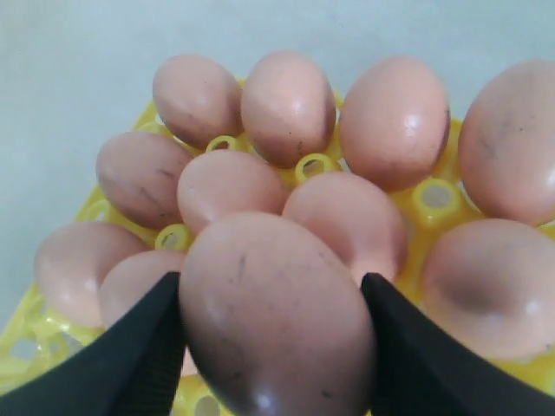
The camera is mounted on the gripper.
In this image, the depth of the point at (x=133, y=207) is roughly 7 inches.
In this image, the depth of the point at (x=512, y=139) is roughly 5 inches.
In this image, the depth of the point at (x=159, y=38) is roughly 13 inches.
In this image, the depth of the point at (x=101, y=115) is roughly 12 inches.
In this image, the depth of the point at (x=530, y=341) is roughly 5 inches.
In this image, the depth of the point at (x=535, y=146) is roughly 5 inches.
